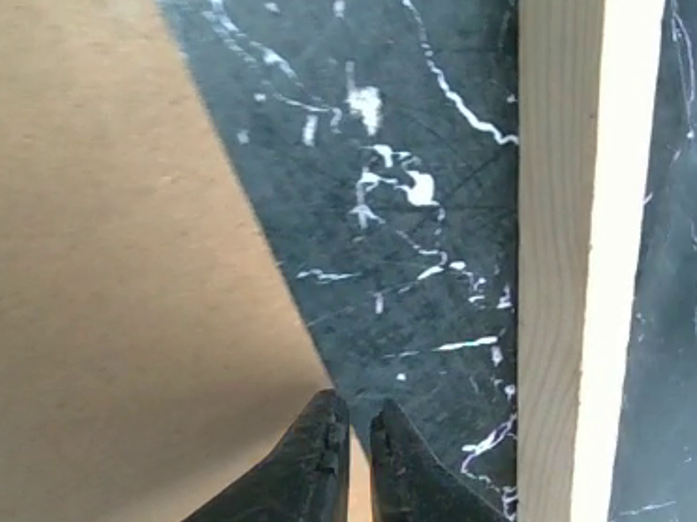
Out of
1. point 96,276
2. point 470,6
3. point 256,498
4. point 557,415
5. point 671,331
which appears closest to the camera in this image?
point 256,498

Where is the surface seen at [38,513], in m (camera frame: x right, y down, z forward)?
(-0.051, 0.042, 0.133)

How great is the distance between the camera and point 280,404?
0.491 feet

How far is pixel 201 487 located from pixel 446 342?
0.061 metres

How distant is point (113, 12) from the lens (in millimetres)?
104

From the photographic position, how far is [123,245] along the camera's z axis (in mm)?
119

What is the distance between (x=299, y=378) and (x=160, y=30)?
0.067 meters

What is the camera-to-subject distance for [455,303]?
17.2cm

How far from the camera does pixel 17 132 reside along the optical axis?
105 millimetres

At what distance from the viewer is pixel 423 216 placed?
0.511ft

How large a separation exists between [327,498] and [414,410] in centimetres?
7.1

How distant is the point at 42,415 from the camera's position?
0.124 metres

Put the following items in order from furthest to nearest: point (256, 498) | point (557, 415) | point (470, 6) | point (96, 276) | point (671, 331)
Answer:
1. point (671, 331)
2. point (557, 415)
3. point (470, 6)
4. point (96, 276)
5. point (256, 498)

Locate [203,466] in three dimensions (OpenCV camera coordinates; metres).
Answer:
(-0.026, 0.038, 0.146)

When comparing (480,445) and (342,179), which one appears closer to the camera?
(342,179)

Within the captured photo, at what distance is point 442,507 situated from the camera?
0.294 ft

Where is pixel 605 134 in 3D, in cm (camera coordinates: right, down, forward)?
(4.6, -2.2, 14.4)

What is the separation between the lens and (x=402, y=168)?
0.147m

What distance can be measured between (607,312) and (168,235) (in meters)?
0.095

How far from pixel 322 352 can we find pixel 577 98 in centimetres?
6.6

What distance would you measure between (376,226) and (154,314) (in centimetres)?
4.5

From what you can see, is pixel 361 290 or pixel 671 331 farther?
pixel 671 331

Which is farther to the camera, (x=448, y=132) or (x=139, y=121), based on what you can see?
(x=448, y=132)
